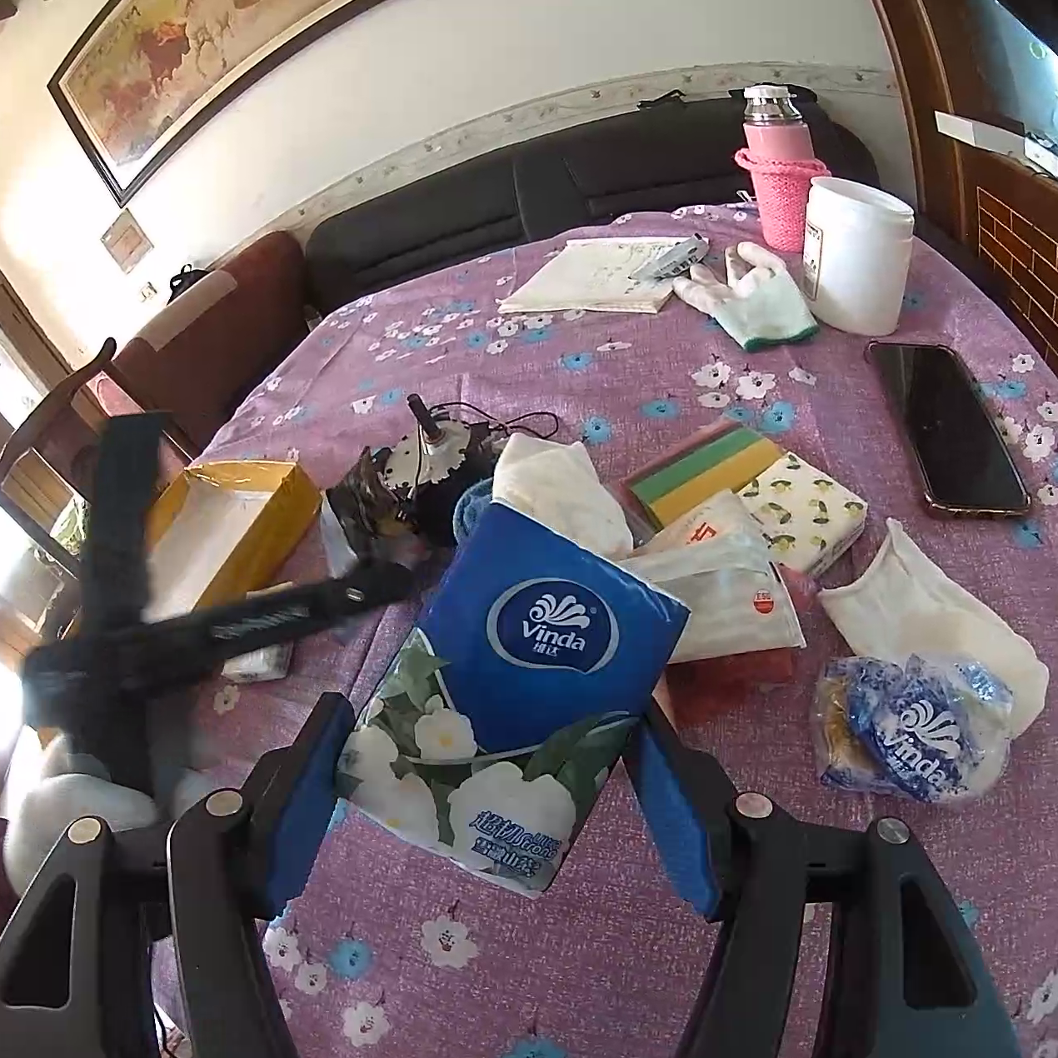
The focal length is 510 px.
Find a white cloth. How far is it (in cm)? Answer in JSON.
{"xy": [550, 483], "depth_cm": 19.9}
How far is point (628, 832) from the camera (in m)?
0.170
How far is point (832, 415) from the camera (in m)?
0.240
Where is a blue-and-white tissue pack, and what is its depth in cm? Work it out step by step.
Pixel: (485, 746)
Edge pixels: (403, 644), (615, 759)
Apparent span = √((615 - 403)² + (759 - 644)²) = 241 px
Real span ≈ 5.0 cm
Distance from the camera = focal length · real span / apparent span = 510 · 5.0 / 241 = 10.6 cm
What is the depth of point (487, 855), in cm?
9.2
